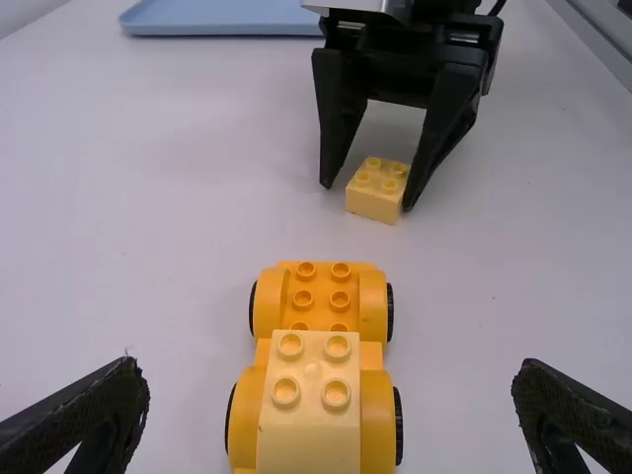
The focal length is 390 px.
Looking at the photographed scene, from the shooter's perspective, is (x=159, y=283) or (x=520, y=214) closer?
(x=159, y=283)

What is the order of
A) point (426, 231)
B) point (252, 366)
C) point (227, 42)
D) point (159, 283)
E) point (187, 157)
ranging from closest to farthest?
point (252, 366) < point (159, 283) < point (426, 231) < point (187, 157) < point (227, 42)

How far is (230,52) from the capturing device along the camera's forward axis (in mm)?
408

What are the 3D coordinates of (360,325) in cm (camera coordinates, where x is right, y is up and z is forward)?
(1.5, -3.4, 15.6)

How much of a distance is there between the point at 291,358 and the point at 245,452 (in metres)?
0.033

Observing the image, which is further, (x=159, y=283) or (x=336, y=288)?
(x=159, y=283)

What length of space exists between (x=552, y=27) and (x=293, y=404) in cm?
51.1

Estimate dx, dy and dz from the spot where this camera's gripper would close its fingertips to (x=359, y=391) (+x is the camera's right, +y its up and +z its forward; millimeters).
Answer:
(11, -15, 31)

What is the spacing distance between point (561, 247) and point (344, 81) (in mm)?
155

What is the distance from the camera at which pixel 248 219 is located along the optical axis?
23.5 cm

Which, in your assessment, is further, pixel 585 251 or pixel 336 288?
pixel 585 251

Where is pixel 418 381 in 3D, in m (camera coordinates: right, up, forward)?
(0.040, -0.061, 0.165)

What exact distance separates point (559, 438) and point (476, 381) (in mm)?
86

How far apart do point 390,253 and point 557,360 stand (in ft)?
0.305

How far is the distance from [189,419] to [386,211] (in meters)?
0.144

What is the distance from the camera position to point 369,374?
13.8 centimetres

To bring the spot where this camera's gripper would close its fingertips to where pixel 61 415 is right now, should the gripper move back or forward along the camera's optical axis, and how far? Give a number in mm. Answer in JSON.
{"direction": "back", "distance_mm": 28}

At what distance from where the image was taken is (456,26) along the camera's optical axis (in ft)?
0.645

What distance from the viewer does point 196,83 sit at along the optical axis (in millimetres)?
362

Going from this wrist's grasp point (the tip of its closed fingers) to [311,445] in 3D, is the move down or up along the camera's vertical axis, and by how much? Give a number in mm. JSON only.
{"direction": "down", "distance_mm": 29}

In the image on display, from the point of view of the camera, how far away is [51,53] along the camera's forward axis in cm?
42.3

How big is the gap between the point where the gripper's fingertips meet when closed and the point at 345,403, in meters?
0.031

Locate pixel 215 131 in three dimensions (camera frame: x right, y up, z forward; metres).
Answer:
(-0.086, 0.086, 0.304)

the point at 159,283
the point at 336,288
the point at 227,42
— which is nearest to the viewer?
the point at 336,288

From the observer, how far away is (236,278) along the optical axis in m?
0.205

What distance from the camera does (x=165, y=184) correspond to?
261 mm

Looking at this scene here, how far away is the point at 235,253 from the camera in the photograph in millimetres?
217
